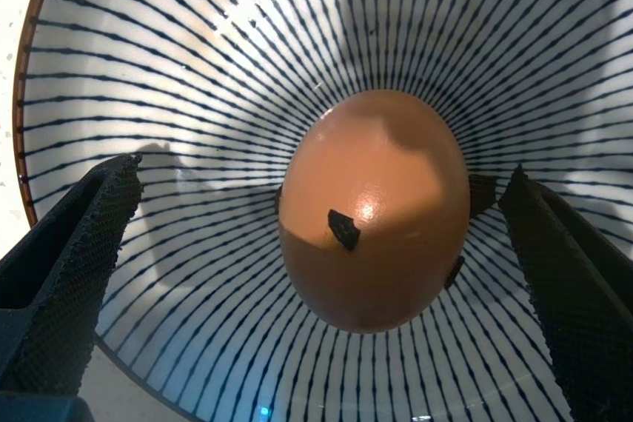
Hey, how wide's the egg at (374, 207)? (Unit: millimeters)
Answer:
41 millimeters
